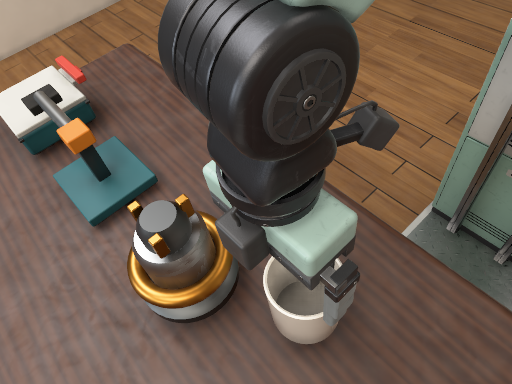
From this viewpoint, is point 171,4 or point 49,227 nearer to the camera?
point 171,4

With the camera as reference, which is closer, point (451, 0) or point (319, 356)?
point (319, 356)

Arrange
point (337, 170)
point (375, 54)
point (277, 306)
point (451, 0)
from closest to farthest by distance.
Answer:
point (277, 306) < point (337, 170) < point (375, 54) < point (451, 0)

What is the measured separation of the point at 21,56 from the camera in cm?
230.4

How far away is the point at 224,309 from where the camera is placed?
499mm

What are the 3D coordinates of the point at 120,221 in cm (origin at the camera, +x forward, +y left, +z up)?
(59.8, 20.5, -4.5)

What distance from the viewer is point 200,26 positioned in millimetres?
165

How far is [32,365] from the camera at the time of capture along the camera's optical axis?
19.04 inches

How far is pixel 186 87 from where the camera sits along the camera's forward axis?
0.605 ft

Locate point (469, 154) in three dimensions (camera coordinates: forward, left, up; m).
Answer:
(0.963, -0.519, 0.091)

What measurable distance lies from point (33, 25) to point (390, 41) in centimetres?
201.7

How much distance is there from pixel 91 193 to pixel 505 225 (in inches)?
38.70

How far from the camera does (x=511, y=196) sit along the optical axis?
0.945 metres

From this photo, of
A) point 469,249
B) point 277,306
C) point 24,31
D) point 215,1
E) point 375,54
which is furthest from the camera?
point 24,31

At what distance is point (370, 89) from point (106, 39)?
154.4cm

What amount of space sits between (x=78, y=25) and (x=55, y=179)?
2211mm

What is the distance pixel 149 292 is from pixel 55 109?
1.061ft

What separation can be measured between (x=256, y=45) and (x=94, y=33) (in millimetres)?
2582

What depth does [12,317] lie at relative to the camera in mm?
524

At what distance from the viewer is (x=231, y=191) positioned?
23.8 centimetres

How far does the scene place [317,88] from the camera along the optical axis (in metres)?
0.167

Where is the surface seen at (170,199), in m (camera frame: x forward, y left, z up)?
(0.613, 0.132, -0.012)

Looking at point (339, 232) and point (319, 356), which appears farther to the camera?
point (319, 356)
